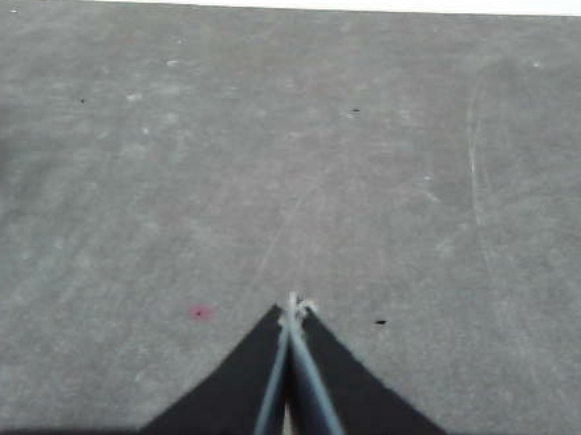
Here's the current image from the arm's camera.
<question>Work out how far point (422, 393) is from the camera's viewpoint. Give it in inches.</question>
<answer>10.2 inches</answer>
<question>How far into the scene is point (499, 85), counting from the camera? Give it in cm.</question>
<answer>54.3 centimeters</answer>
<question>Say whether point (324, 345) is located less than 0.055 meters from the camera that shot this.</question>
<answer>no</answer>
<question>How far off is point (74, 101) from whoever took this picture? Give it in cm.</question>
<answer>49.0 centimeters</answer>
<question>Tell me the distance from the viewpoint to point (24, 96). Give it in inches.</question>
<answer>19.4 inches</answer>
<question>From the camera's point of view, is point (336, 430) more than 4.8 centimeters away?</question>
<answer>yes</answer>
